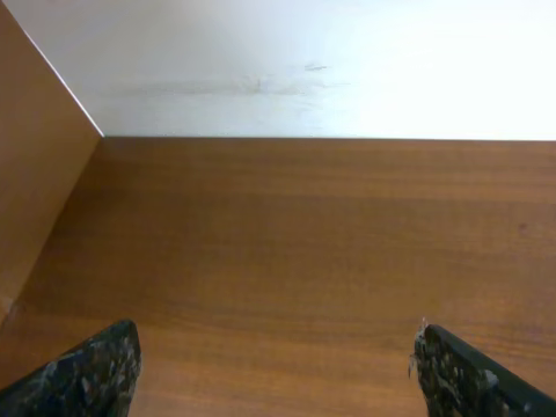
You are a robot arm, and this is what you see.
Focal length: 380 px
**When you look at this photo, can you tell me which of the two, the surface at [439, 344] or the surface at [311, 248], is positioned farther away from the camera that took it? Answer in a sentence.**
Between the surface at [439, 344] and the surface at [311, 248], the more distant from the lens is the surface at [311, 248].

**The surface at [447, 343] is how far from the camera? Answer in a sentence.**
The distance between the lens and the surface at [447, 343] is 82mm.

**I need to know which of the surface at [74, 379] and the surface at [131, 257] is farther from the camera. Answer in a sentence.**
Seen from the camera, of the surface at [74, 379] and the surface at [131, 257] the further one is the surface at [131, 257].

**depth from camera for the surface at [353, 282]
Answer in a sentence.**
The surface at [353, 282] is at a depth of 613mm.

**Please compute the straight-line distance between the surface at [447, 343] and the surface at [131, 257]. Answer in a sentence.**
The surface at [447, 343] and the surface at [131, 257] are 692mm apart.

**For this image, is the surface at [95, 307] less than 300mm away from the camera? (yes/no)**
No.

